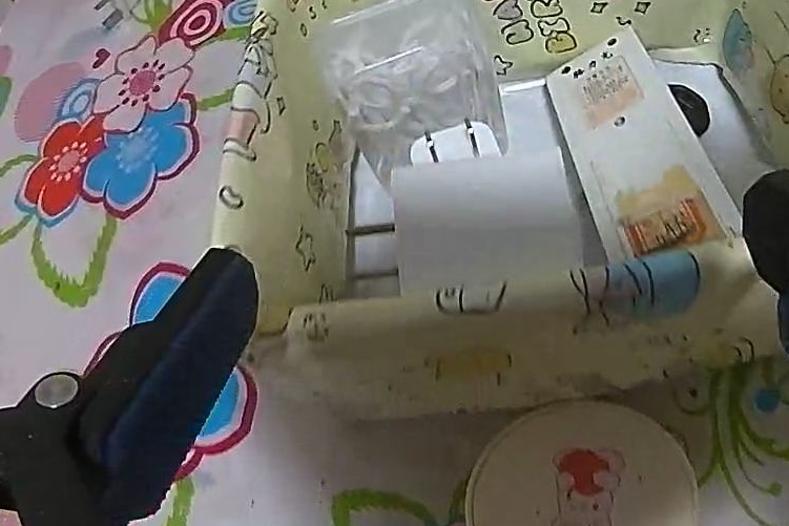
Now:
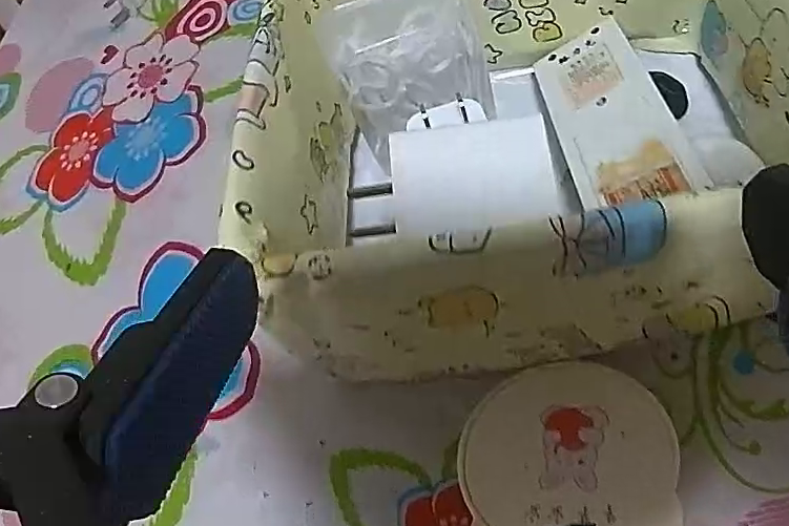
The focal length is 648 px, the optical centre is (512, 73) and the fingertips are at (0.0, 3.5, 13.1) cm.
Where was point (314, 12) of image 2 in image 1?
[311, 23]
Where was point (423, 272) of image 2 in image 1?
[431, 331]
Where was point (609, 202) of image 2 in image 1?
[631, 239]
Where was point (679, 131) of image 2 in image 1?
[703, 155]
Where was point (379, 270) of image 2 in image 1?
[382, 329]
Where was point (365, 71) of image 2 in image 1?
[365, 91]
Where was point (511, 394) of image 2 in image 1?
[522, 434]
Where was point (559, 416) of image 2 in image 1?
[572, 458]
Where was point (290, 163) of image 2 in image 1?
[284, 192]
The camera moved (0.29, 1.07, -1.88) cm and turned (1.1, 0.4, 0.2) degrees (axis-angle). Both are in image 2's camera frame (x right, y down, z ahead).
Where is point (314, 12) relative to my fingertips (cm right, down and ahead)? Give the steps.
Match in image 1: (311, 23)
Lens distortion: small
Corrected for the turn = (311, 23) rotated by (-1.1, -0.4, -0.2) degrees = (306, 36)
Disparity in y = 36 - 12 = 24 px
Pixels from centre = 36 - 73 = -37 px
Depth = (focal length * move down - pixels from centre * move ahead) / disparity = (648 * 1.07 - (-37) * (-1.88)) / 24 = (693.36 - 69.56) / 24 = 623.8 / 24 = 26.0 cm
Right of the camera: about -8.3 cm
Down from the camera: about -2.6 cm
Offset = (right, down, depth) - fingertips = (-8.3, -2.6, 26.0) - (0.0, 3.5, 13.1) = (-8.3, -6.1, 12.9) cm
Between the fingers? no
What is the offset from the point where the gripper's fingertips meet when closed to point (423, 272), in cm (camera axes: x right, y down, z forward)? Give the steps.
Match in image 1: (431, 331)
Lens distortion: too large to triangulate
Estimated depth: about 14.6 cm
Right of the camera: about -2.1 cm
Down from the camera: about 4.7 cm
Offset = (right, down, depth) - fingertips = (-2.1, 4.7, 14.6) - (0.0, 3.5, 13.1) = (-2.1, 1.2, 1.5) cm
Between the fingers? maybe
